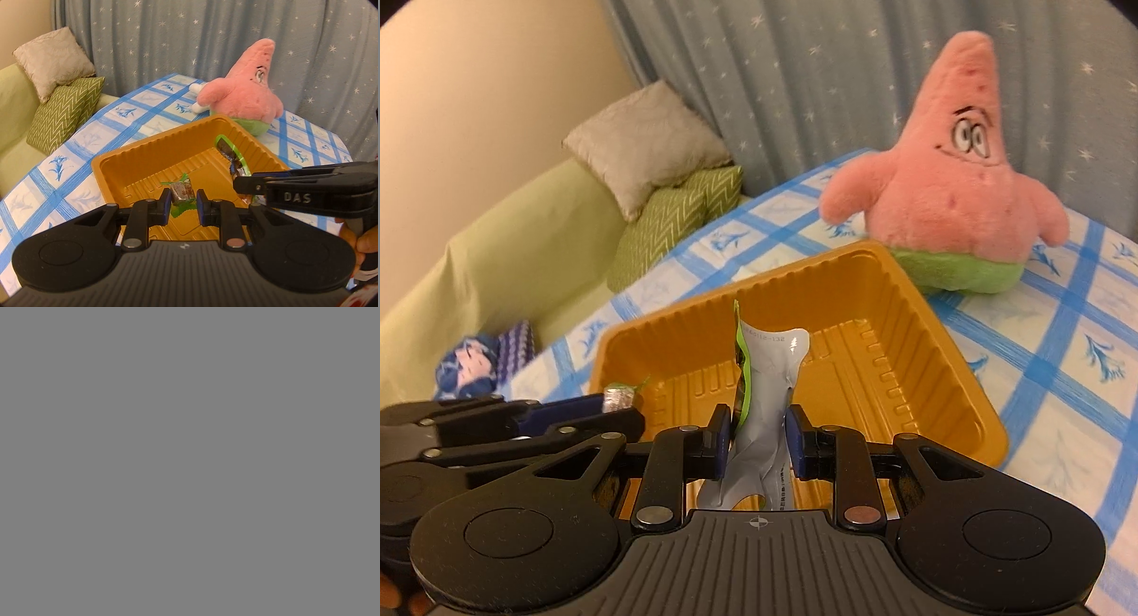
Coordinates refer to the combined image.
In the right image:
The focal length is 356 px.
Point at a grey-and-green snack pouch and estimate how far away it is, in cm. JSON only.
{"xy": [767, 374], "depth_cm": 13.3}
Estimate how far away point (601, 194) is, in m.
1.06
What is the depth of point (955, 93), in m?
0.21
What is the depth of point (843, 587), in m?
0.04
